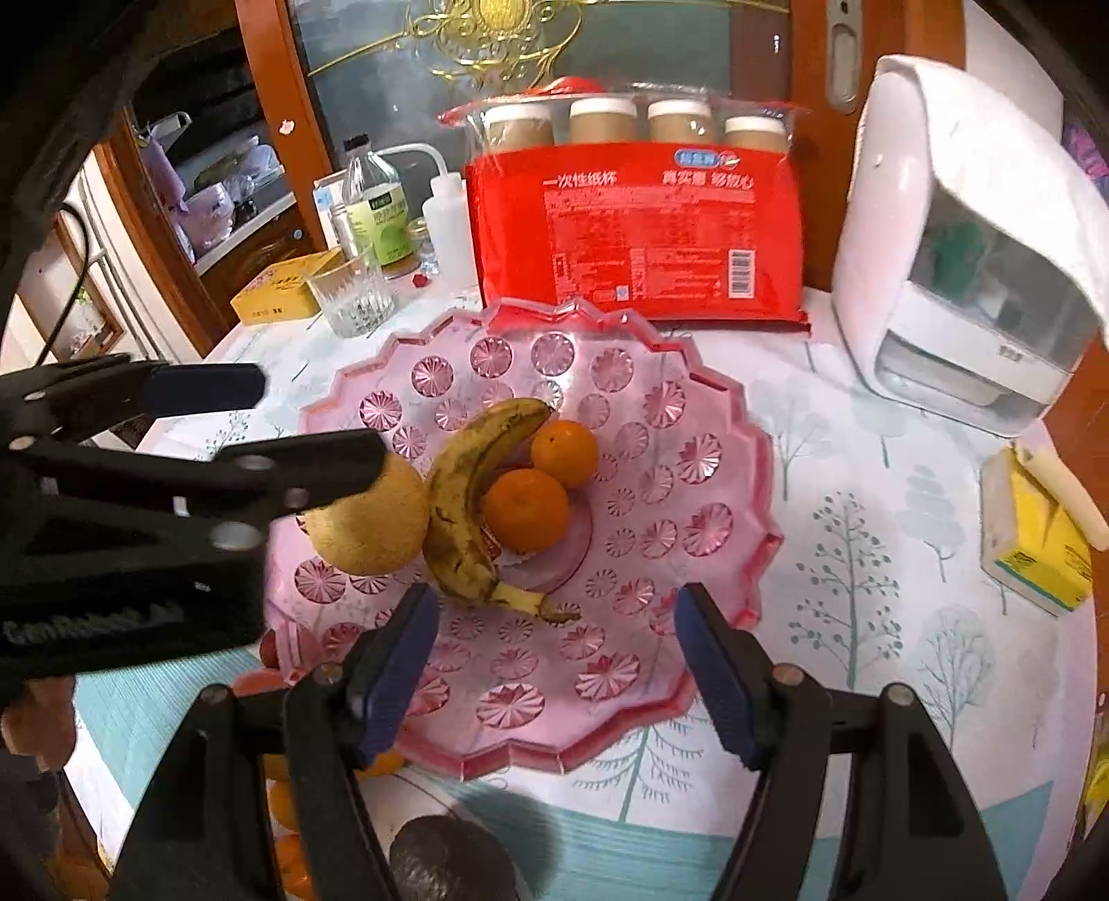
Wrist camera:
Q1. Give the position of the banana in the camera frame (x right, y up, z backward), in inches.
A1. [-2.1, 0.1, -9.6]

